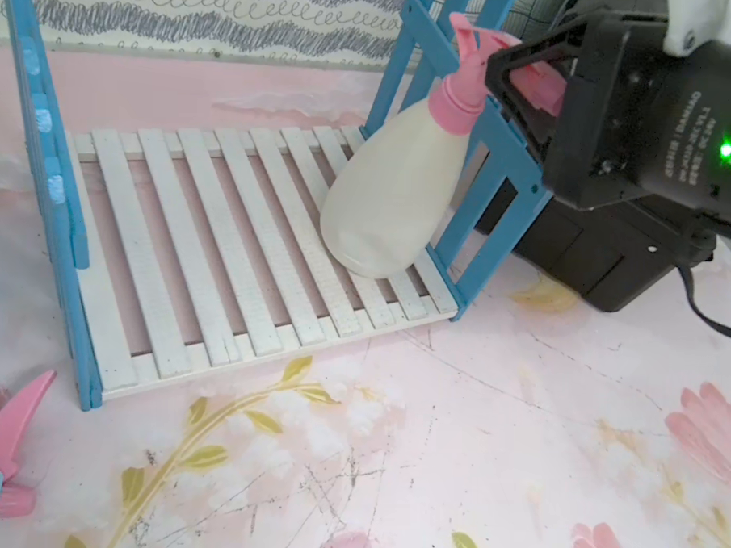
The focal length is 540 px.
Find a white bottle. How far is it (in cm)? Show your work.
Position in the image: (393, 194)
Edge pixels: (348, 269), (488, 29)
Size in pixels = sqrt((488 - 348)^2 + (269 - 29)^2) = 278 px
True size: about 18.5 cm
Distance = focal length * true size / size in pixels = 540 * 18.5 / 278 = 35.9 cm
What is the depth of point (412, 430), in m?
0.397
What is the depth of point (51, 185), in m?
0.199
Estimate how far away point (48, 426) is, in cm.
31.5
